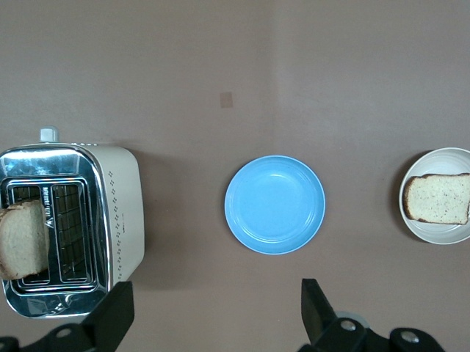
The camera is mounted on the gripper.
Operator: Suppose the right side of the image were blacked out. Would the toaster be hidden?
Robot: No.
Operator: Would the toaster sit on the left once the photo is rotated through 180 degrees?
Robot: No.
